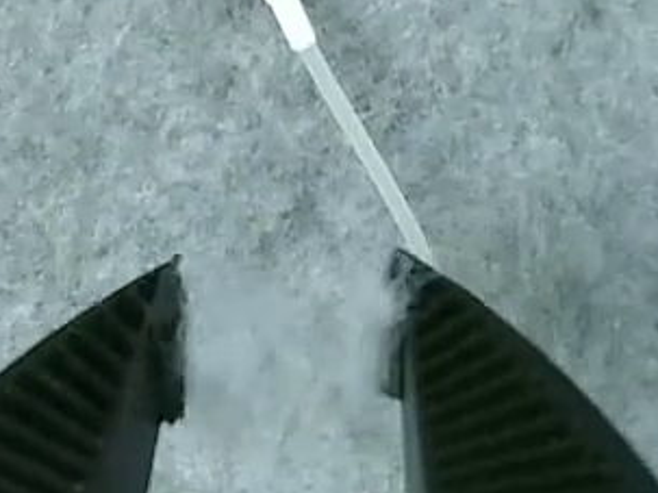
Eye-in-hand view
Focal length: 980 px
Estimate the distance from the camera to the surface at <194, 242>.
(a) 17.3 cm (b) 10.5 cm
a
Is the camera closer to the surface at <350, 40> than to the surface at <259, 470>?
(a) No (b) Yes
b
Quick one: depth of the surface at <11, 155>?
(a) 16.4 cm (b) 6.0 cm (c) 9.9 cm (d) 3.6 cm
a
